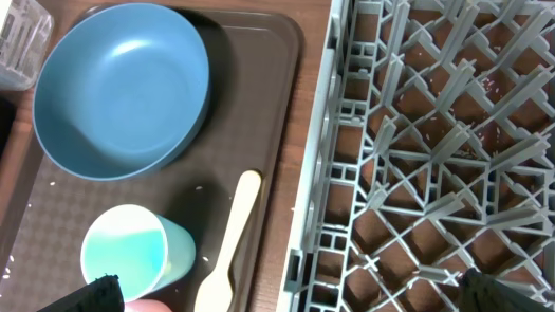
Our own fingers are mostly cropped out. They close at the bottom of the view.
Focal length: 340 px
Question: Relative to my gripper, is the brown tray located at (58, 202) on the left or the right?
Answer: From what I can see, left.

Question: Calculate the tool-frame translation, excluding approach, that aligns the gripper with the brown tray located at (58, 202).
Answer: Go 10.3 inches left and 4.6 inches down.

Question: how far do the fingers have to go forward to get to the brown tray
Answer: 10.6 inches in the pointing direction.

